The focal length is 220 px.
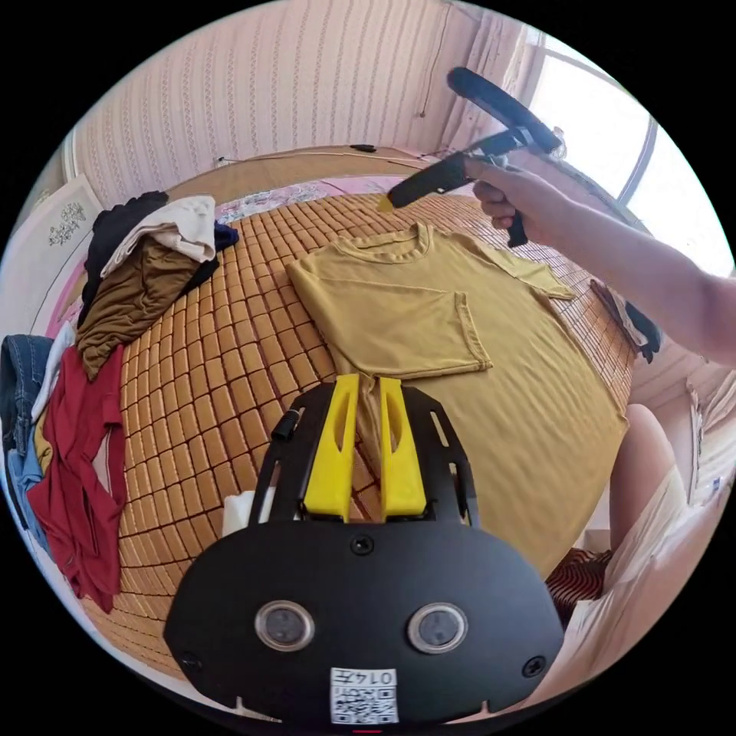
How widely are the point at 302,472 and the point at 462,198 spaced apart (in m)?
0.88

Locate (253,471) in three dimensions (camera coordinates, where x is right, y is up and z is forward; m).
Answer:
(-0.106, -0.086, 0.166)

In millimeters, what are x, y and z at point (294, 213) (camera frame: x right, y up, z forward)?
(-170, 355, 377)

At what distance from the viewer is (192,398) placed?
0.18m

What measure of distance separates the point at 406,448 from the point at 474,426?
16.6 centimetres

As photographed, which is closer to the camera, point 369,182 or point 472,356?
point 472,356

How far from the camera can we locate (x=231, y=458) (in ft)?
0.55

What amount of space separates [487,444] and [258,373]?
0.25 m

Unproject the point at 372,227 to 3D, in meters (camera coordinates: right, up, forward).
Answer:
(0.003, 0.287, 0.362)

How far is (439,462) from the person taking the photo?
7.3 cm

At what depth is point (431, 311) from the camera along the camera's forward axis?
0.907 ft

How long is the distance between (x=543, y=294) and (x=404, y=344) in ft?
1.14

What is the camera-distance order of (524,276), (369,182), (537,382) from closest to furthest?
(537,382) → (524,276) → (369,182)

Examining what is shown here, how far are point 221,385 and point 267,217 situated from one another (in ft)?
1.32

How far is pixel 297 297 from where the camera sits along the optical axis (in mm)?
261

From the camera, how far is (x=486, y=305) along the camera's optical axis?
11.84 inches

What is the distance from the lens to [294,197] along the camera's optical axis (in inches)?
16.77

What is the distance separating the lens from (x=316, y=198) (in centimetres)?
42.3

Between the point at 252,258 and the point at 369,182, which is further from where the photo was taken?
the point at 369,182

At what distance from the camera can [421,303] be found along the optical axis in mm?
281

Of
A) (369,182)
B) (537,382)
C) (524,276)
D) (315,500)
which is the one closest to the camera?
(315,500)

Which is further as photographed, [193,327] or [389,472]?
[193,327]

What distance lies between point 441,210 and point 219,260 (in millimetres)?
543
